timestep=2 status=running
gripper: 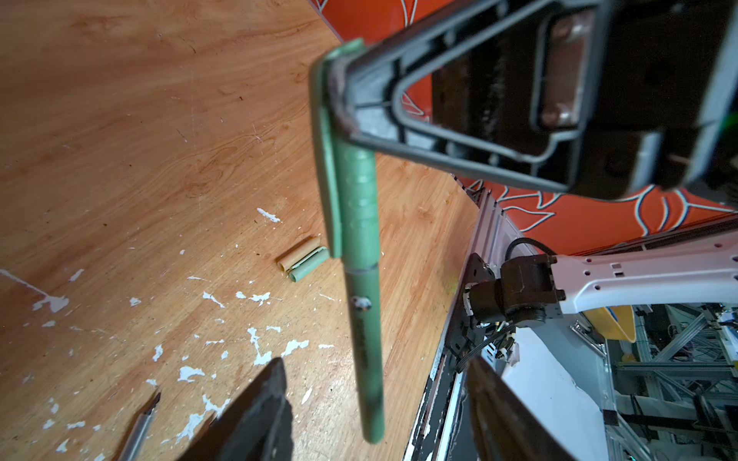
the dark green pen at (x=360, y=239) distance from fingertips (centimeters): 4.9
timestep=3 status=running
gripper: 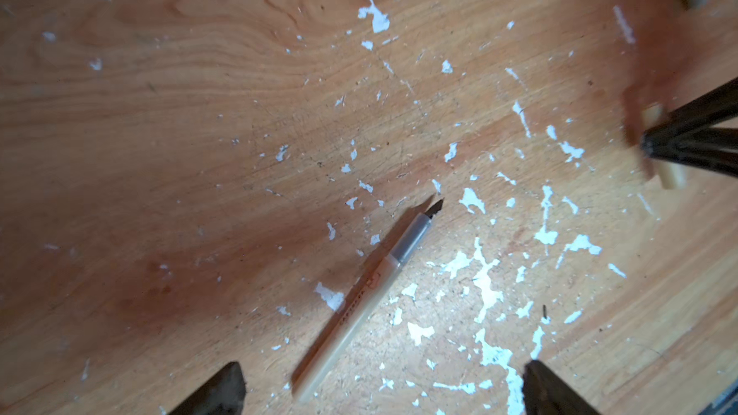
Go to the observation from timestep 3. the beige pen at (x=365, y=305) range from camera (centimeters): 14.5
